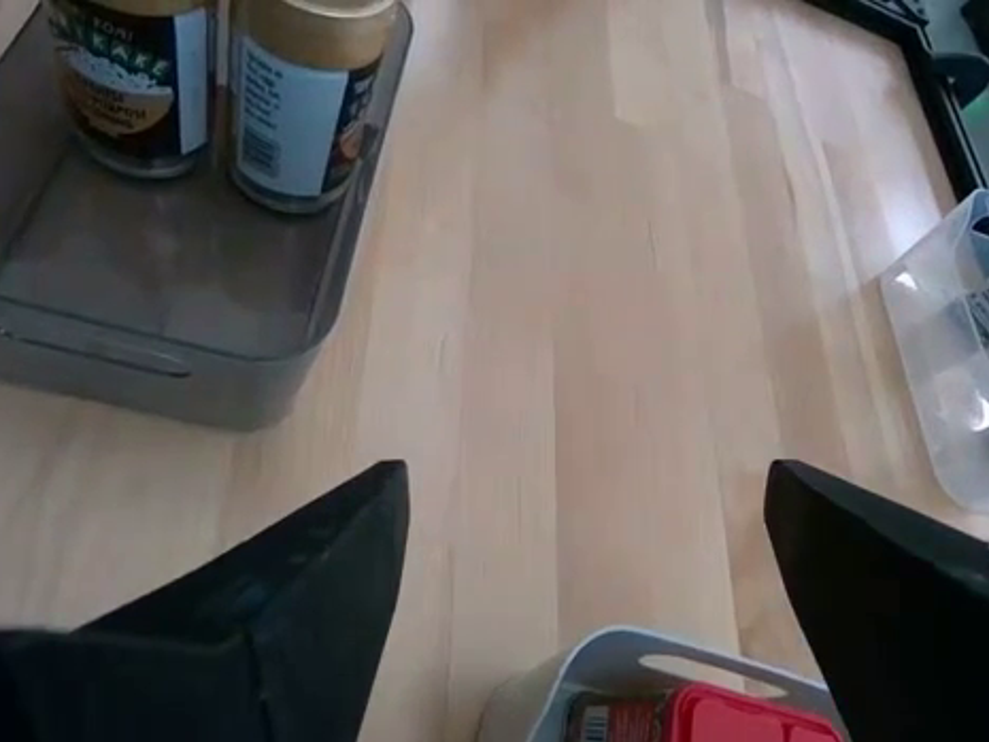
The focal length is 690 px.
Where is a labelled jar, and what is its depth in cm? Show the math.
Location: (135, 43)
Opposite edges: (60, 89), (211, 89)
Size in the image = 211 - 60 = 151 px
Real size ≈ 5.8 cm
Distance = focal length * real size / size in the image = 690 * 5.8 / 151 = 26.5 cm
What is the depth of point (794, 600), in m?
0.103
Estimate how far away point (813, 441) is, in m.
0.402
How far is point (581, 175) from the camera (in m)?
0.427
